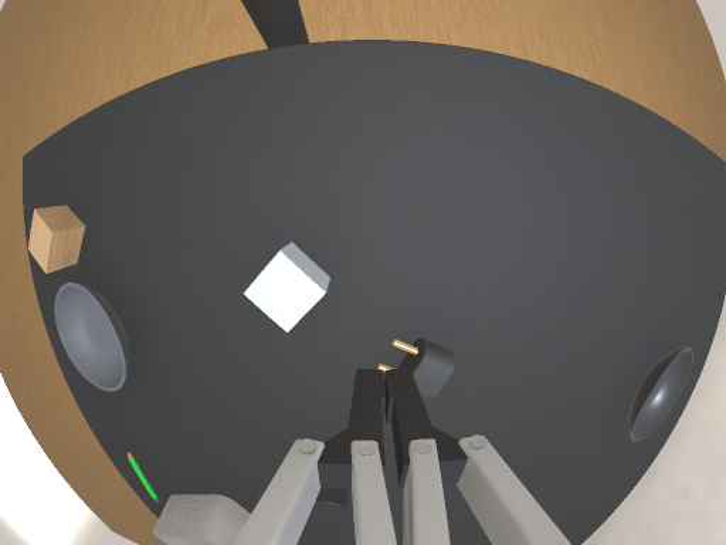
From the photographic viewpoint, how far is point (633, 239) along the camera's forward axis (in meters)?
0.172

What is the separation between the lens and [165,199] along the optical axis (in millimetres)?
152

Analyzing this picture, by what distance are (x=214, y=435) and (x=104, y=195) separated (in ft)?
0.707

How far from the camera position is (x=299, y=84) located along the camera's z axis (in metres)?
0.140

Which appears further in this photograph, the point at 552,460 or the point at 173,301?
the point at 552,460

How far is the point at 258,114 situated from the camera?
0.144m

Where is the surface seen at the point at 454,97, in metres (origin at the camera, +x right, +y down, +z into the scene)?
(0.055, -0.106, 0.145)

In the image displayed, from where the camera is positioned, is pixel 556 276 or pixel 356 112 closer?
pixel 356 112

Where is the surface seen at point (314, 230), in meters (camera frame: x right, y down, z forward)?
(-0.028, -0.024, 0.162)

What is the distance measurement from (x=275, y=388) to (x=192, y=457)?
0.149m

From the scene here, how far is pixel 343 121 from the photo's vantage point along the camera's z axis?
0.484 feet

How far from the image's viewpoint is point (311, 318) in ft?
0.574

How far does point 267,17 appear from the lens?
321mm

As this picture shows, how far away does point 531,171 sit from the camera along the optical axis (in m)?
0.157

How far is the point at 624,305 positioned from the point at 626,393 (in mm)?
139

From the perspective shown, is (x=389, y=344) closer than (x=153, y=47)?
Yes

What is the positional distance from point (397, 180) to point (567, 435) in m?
0.315

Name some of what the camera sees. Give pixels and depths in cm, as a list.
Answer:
- block (56,237): 12.1 cm
- charger (426,365): 15.9 cm
- bowl (92,335): 16.9 cm
- pencil (143,477): 21.5 cm
- cube (288,287): 13.8 cm
- bin (200,520): 18.7 cm
